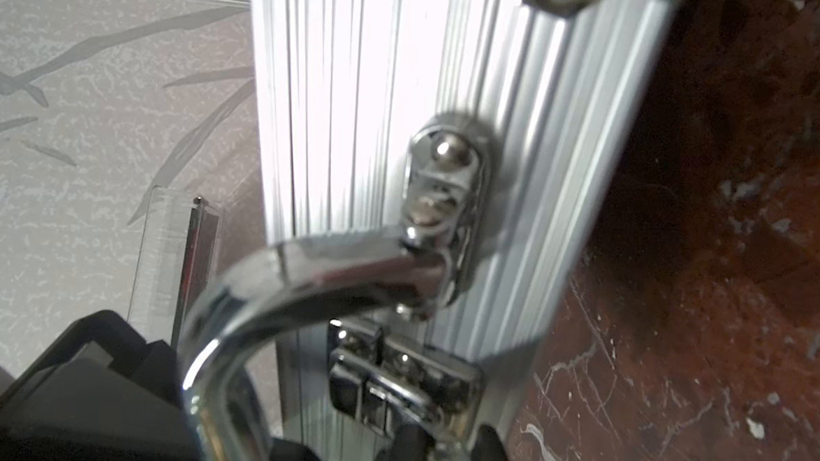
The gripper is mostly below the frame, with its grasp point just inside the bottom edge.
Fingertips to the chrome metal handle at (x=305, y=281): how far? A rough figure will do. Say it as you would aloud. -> Five centimetres.
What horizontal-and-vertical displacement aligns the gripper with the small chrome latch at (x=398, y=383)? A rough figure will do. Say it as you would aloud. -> Left: one centimetre, then up: one centimetre.
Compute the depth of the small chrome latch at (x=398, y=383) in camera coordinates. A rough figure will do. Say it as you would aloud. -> Ten centimetres.
